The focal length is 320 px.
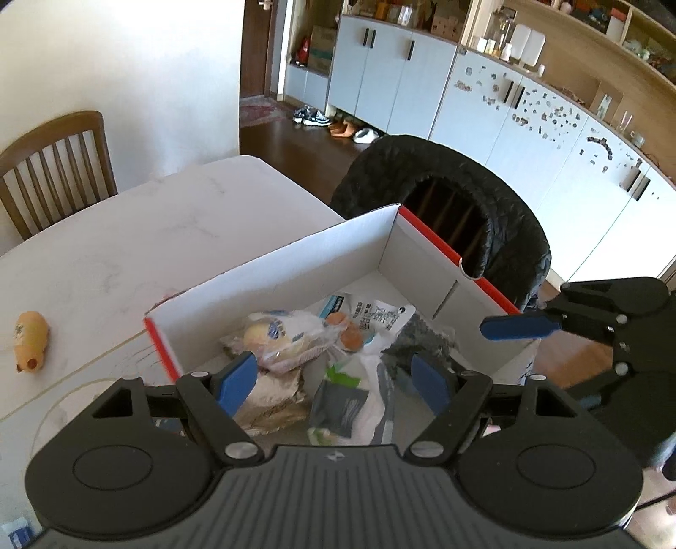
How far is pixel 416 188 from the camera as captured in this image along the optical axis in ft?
2.167

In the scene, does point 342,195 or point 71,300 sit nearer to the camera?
point 71,300

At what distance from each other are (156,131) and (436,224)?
1.005 metres

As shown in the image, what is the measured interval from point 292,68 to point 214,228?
2.685 m

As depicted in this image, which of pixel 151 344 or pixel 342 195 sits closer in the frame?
pixel 151 344

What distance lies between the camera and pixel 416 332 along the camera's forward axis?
278 millimetres

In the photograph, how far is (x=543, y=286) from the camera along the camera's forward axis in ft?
5.181

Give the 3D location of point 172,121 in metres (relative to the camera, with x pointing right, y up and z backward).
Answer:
(-0.603, 0.591, -0.947)

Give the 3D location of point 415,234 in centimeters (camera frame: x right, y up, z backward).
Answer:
(8.5, 5.0, -32.8)

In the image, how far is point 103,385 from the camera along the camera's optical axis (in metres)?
0.253

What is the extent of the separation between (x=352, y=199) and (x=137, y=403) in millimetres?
713

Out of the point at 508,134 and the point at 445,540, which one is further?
the point at 508,134

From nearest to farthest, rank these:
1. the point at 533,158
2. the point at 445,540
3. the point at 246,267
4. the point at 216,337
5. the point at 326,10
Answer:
the point at 445,540 < the point at 246,267 < the point at 216,337 < the point at 533,158 < the point at 326,10

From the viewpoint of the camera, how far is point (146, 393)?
0.079m

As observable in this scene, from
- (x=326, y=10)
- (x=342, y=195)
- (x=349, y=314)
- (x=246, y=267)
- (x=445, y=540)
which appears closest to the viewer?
(x=445, y=540)

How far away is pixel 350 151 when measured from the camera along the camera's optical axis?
2.181 m

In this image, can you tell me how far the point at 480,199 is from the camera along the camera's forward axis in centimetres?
55.0

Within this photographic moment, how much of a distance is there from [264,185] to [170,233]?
17.6 cm

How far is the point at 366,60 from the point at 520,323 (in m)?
2.266

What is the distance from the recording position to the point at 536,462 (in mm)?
47

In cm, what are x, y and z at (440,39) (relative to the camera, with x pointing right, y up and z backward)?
(60.9, 141.2, -136.5)

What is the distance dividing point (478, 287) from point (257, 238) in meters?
0.285

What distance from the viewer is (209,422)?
6.8cm
